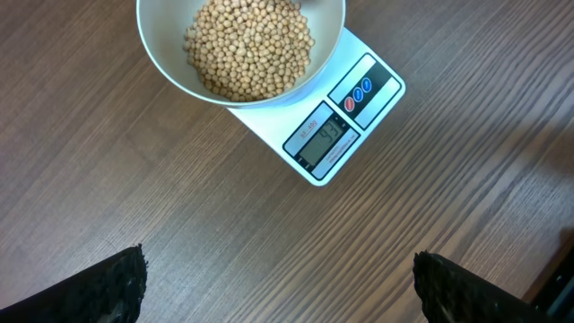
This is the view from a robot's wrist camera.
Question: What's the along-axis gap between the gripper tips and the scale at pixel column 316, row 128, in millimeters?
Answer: 219 mm

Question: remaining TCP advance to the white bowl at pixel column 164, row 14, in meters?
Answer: 0.212 m

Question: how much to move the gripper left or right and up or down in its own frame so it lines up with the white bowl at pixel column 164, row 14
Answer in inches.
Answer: 4.2 in to the left, 3.0 in up

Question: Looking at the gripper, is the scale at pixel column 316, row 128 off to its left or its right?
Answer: right

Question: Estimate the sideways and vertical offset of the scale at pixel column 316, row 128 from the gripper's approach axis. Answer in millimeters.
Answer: 30 mm to the right, 31 mm down

